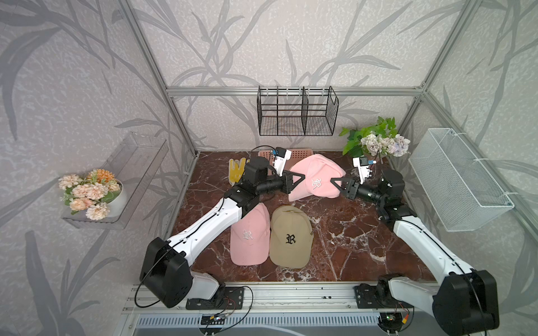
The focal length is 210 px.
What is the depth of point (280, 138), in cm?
121.8
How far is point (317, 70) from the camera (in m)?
0.916
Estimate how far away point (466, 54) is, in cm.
76.7
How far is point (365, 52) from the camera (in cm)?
85.9
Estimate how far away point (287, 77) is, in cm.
93.3
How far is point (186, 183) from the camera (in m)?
1.123
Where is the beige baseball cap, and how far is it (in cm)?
(291, 237), 83.1 cm
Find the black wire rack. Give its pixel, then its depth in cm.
(280, 111), 105.8 cm
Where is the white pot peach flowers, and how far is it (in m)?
(99, 193), 0.518 m
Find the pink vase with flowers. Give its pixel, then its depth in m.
(377, 142), 0.852 m
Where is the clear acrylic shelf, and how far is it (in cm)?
(136, 162), 75.8 cm
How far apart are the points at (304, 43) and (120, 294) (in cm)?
115.5
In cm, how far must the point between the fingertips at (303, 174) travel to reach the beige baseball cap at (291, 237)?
27.6
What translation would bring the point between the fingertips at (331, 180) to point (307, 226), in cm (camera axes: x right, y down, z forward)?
-7.3, 19.9, 10.8
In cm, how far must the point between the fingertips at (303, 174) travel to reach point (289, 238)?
27.9
